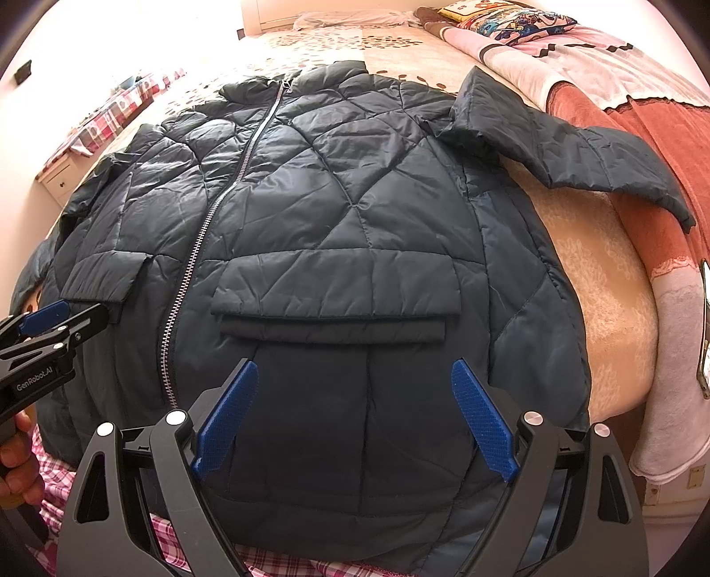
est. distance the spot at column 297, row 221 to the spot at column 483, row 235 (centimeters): 12.8
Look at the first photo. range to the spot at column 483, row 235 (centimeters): 17.2
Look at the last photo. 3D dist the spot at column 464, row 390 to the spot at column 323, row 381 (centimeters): 7.0
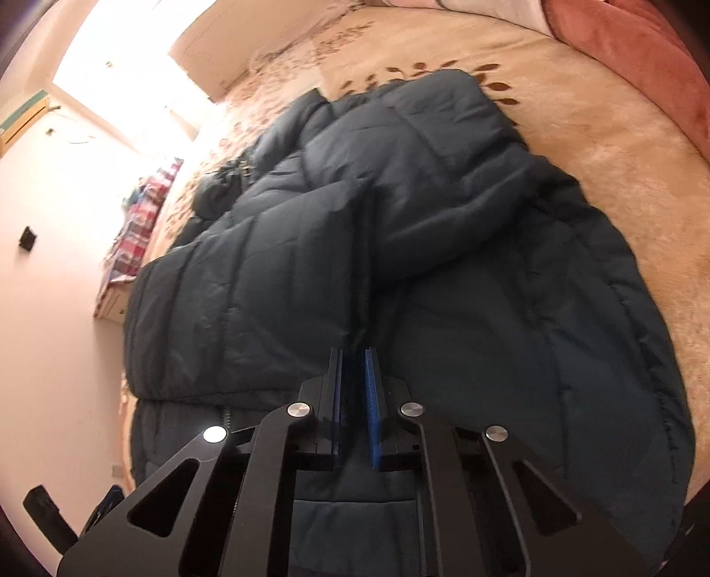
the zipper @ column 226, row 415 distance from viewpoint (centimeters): 17.3
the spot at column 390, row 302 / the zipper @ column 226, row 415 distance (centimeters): 14.4
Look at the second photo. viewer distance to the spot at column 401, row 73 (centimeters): 27.9
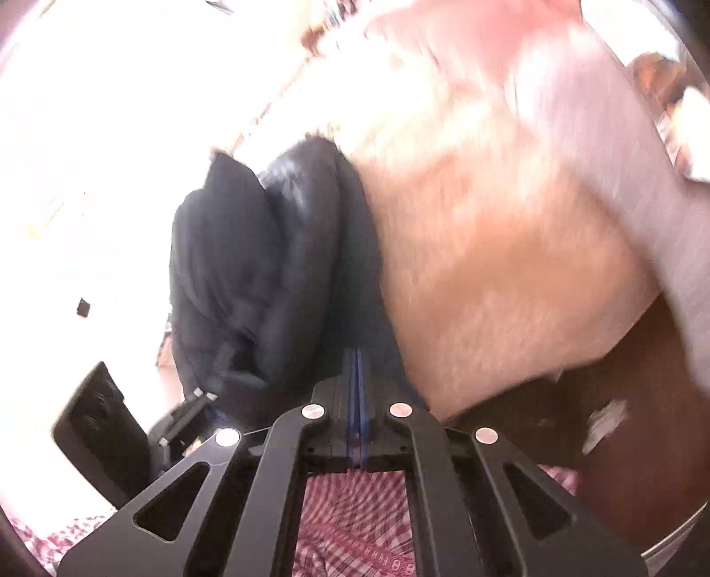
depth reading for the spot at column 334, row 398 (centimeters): 8.9
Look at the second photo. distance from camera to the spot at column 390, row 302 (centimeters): 14.3
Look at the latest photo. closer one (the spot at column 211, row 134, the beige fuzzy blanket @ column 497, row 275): beige fuzzy blanket @ column 497, row 275
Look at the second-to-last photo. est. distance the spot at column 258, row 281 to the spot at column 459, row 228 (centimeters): 11.2
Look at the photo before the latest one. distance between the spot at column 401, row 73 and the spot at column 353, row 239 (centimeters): 31.1
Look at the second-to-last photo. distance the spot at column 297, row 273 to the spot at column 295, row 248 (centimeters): 1.4
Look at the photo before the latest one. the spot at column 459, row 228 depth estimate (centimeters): 12.3
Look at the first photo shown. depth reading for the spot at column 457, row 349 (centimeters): 13.6
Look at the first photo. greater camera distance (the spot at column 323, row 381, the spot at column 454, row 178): spot at column 454, row 178
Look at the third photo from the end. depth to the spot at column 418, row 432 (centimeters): 12.6
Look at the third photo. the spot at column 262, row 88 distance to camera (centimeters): 138.8
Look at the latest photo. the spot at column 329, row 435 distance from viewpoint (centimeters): 7.4
